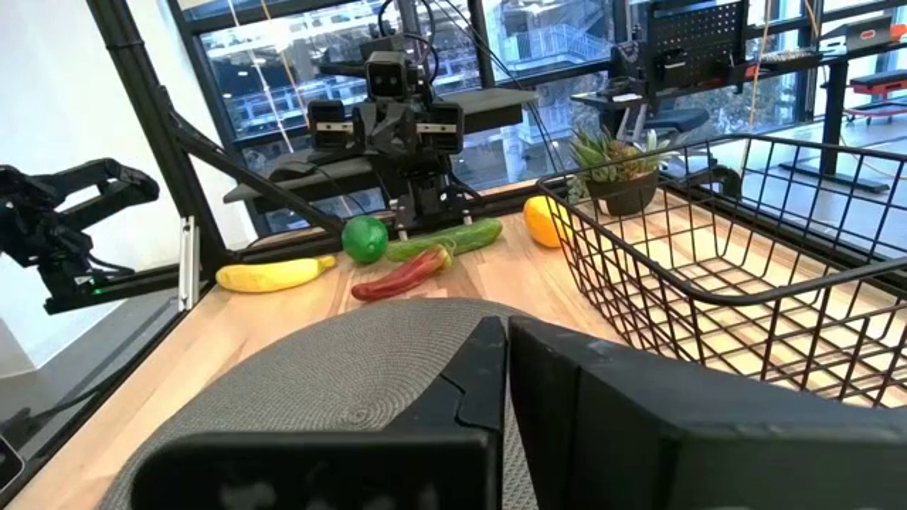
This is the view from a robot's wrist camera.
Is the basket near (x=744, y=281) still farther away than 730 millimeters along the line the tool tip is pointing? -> nope
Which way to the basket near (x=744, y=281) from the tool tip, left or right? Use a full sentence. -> In this image, the basket near (x=744, y=281) sits on the gripper's right.
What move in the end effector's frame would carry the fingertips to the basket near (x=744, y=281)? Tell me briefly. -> Move 260 millimeters right, 122 millimeters down and 306 millimeters forward.
